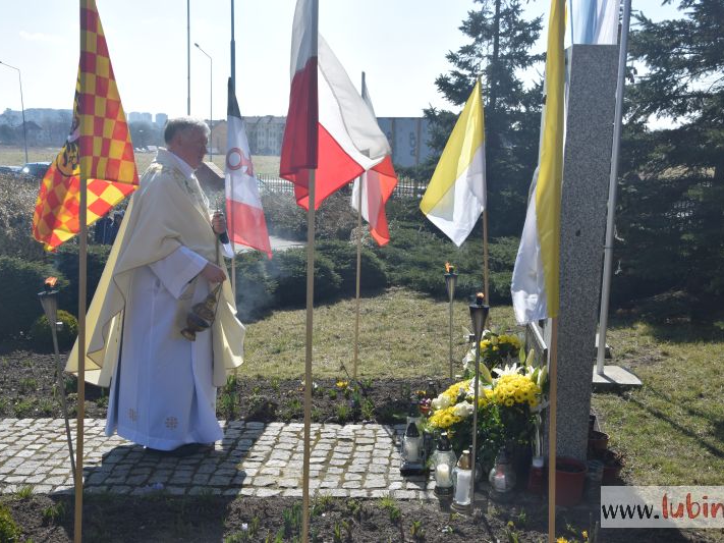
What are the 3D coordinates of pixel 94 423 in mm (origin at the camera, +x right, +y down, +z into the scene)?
(-2307, 1307, 6666)

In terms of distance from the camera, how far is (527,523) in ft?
15.3

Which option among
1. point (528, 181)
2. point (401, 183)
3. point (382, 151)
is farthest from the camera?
point (401, 183)

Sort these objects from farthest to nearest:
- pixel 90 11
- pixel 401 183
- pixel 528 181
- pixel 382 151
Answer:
pixel 401 183 > pixel 528 181 > pixel 382 151 > pixel 90 11

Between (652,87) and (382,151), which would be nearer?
(382,151)

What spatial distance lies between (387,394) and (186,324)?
2.42 m

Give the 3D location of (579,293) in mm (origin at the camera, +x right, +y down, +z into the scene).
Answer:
(1434, 147, 5095)

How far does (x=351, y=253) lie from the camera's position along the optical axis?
14461 millimetres

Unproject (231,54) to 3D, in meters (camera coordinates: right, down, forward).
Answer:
(-3.05, -5.08, 18.14)

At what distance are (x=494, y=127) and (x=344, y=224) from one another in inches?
189

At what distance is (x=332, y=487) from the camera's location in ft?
17.4

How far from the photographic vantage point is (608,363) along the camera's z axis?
28.5ft

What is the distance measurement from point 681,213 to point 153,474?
8.95 meters

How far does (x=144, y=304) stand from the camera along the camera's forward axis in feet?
18.8

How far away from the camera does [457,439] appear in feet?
17.6

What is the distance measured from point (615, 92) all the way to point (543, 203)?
156cm

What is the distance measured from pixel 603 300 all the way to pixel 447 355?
2.29 meters

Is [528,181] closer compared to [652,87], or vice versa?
[652,87]

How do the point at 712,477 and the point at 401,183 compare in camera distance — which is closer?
the point at 712,477

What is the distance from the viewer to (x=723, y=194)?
32.8ft

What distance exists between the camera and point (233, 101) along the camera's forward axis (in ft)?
26.3

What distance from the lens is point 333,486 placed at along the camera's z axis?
17.4 feet

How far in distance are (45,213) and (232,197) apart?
2.79 meters
